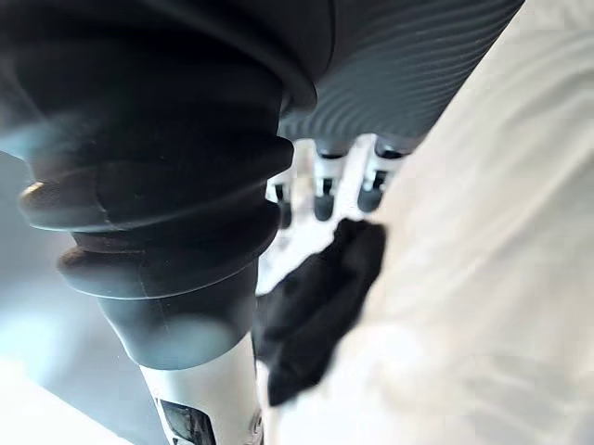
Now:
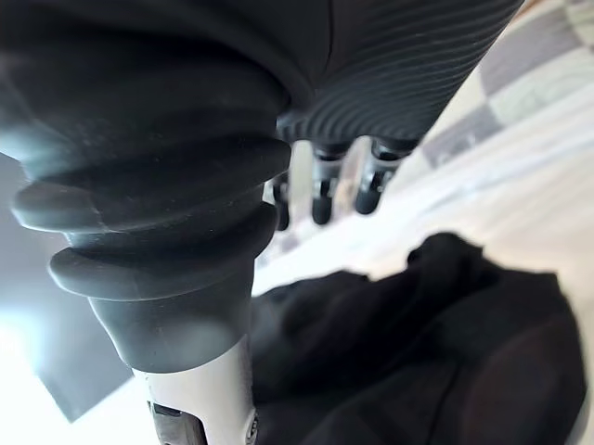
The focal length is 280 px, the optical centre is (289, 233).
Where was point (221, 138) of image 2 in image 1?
on the gripper
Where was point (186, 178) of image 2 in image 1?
on the gripper
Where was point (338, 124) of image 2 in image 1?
on the gripper
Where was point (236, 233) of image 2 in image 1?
on the gripper
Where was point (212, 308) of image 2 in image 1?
on the gripper
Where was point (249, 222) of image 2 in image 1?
on the gripper
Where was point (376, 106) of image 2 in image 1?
on the gripper
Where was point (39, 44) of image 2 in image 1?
on the gripper
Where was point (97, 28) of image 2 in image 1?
on the gripper
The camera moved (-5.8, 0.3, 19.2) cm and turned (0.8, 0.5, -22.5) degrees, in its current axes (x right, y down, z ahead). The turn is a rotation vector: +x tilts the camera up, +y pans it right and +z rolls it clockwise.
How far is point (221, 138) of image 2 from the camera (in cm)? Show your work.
Match in image 1: it moves with the camera, so can't triangulate
Depth ≈ 5.2 cm
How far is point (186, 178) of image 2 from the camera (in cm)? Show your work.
Match in image 1: it moves with the camera, so can't triangulate
Depth ≈ 5.0 cm
